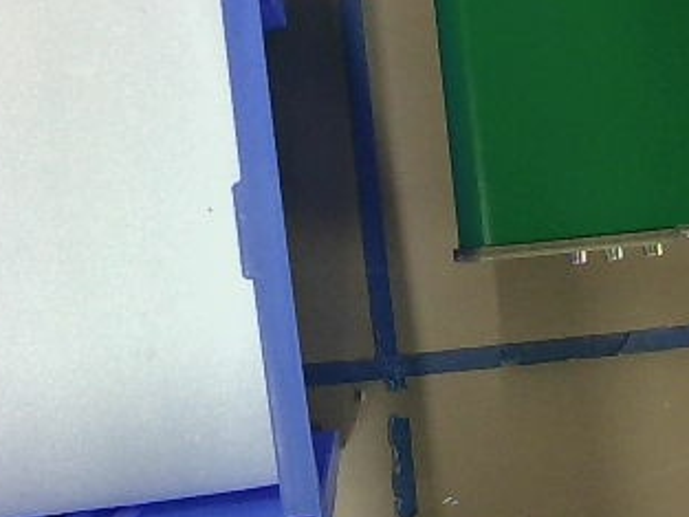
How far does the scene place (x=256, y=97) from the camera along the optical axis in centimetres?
31.3

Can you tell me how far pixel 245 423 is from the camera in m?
0.41

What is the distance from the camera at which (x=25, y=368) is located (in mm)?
412

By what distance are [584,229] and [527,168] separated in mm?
31

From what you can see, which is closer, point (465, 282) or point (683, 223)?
point (683, 223)

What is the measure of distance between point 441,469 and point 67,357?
0.17 m

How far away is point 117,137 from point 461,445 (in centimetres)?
19.7

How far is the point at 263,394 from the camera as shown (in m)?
0.41

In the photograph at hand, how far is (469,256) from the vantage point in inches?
14.87

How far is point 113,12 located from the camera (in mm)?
413

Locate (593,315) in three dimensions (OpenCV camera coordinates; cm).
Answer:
(10.8, 2.5, 44.2)

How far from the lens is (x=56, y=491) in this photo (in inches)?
16.16

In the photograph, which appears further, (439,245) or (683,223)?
(439,245)

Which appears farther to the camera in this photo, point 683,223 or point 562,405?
point 562,405

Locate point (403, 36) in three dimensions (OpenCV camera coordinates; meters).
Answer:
(0.026, -0.097, 0.443)

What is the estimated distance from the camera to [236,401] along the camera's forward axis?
1.344ft

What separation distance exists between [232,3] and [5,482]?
22.0 cm

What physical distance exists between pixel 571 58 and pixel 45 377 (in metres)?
0.24

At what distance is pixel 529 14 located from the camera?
1.219 feet

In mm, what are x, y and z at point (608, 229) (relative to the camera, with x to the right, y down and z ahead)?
(97, -11, 372)

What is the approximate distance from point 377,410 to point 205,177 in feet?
0.42
